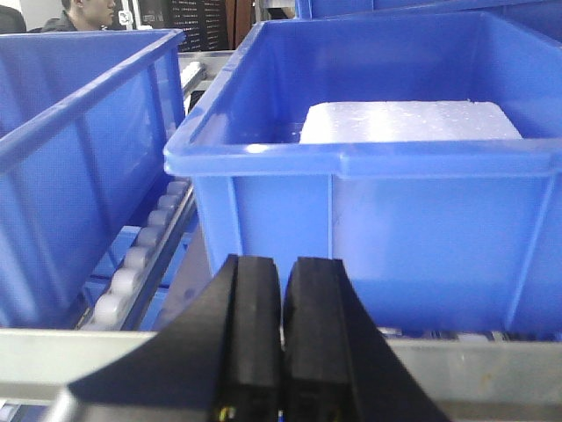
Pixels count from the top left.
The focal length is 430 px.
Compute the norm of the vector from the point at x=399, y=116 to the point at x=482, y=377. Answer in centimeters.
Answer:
approx. 31.6cm
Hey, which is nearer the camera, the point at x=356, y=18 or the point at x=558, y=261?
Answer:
the point at x=558, y=261
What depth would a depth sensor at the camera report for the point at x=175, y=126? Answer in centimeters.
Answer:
approx. 67.0cm
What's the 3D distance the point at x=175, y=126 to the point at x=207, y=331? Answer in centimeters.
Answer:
approx. 61.7cm
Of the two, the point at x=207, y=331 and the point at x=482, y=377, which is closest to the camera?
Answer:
the point at x=207, y=331
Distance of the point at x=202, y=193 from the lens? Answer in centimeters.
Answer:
approx. 30.7cm
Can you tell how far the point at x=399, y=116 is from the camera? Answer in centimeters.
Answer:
approx. 54.3cm
